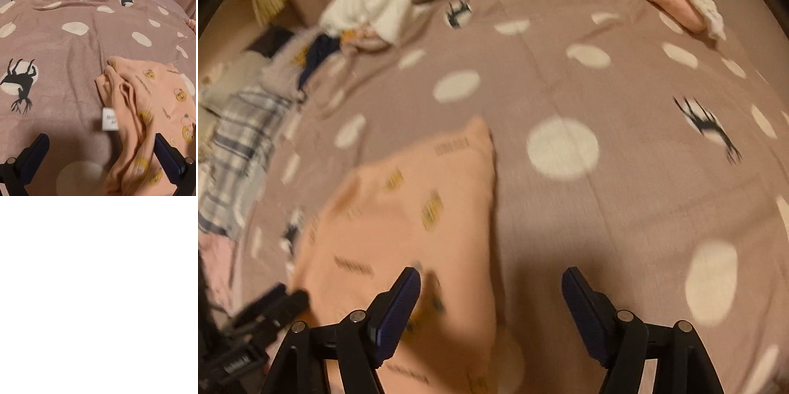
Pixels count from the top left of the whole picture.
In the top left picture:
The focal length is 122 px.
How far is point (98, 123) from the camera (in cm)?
14.8
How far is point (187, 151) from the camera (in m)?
0.13
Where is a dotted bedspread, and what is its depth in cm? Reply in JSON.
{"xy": [61, 53], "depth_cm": 19.8}
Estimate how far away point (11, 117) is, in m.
0.13
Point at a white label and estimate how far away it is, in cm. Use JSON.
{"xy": [110, 119], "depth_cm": 11.1}
